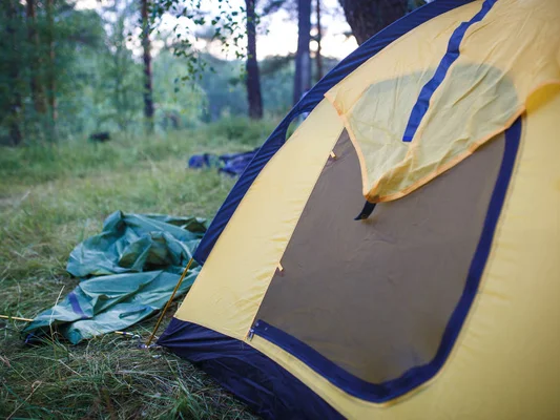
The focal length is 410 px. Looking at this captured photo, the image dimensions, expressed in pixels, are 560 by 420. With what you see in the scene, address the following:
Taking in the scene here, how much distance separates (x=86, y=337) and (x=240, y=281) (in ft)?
3.23

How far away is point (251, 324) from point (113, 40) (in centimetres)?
995

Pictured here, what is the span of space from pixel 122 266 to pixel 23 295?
658 mm

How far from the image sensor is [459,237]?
1.37 m

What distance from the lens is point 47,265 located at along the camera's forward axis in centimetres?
325

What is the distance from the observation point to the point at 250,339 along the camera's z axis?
181 cm

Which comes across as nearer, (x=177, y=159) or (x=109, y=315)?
(x=109, y=315)

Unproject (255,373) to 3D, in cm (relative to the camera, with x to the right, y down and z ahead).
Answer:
(-10, 69, 174)

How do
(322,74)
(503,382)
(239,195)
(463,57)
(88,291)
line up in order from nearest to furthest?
1. (503,382)
2. (463,57)
3. (239,195)
4. (88,291)
5. (322,74)

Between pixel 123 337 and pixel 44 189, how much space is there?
15.5 ft

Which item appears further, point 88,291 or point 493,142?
point 88,291

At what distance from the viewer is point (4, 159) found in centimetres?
784

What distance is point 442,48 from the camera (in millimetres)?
1621

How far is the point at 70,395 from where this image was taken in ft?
5.79

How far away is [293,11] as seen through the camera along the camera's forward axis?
1282 centimetres

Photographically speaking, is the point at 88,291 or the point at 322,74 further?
the point at 322,74

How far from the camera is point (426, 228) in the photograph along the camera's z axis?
1.45 meters

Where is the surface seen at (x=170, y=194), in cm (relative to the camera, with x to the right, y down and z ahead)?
(-138, -19, 521)

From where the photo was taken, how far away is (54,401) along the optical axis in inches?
69.1

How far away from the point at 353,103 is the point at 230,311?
3.58 feet

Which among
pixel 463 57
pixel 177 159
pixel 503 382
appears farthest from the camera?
pixel 177 159

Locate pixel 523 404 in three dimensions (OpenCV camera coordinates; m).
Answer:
(0.69, 0.55, 1.16)

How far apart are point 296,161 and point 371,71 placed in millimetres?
513
